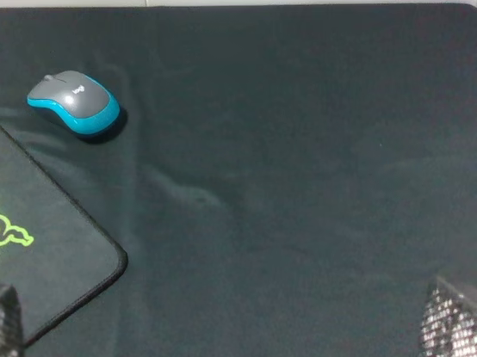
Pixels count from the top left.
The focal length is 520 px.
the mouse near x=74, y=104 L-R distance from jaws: Left by 115 millimetres.
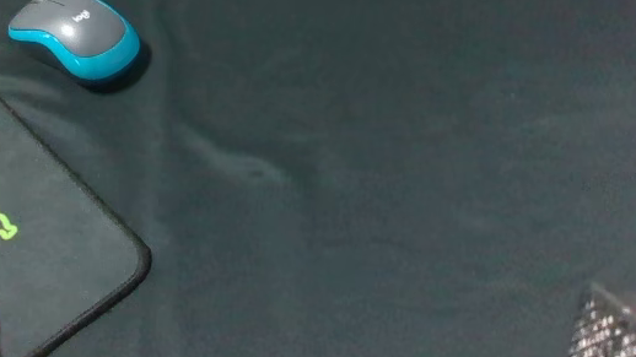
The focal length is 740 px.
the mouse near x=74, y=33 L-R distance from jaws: Left by 115 millimetres.
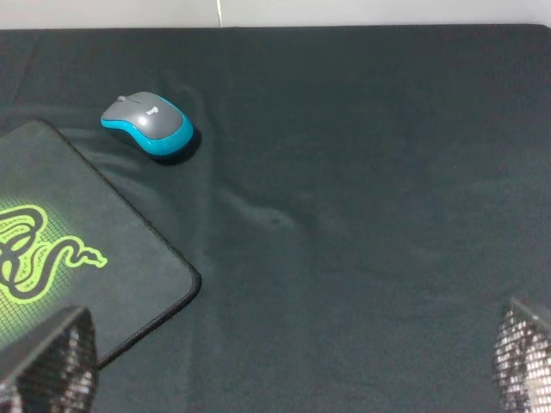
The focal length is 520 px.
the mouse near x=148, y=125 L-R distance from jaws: Left by 114 millimetres.
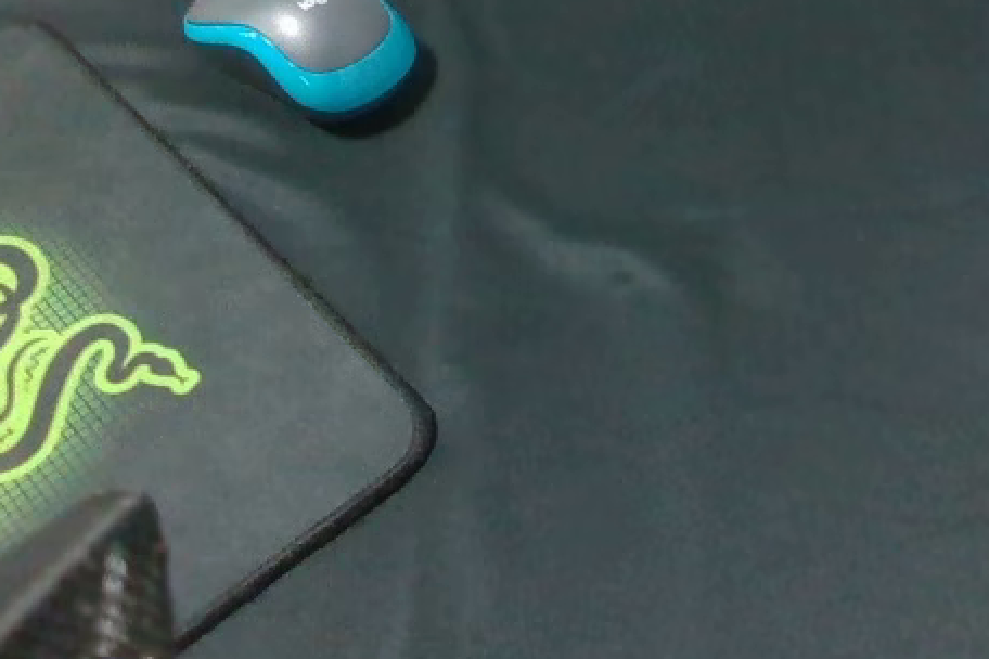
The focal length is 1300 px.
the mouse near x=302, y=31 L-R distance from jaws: Left by 115 millimetres.
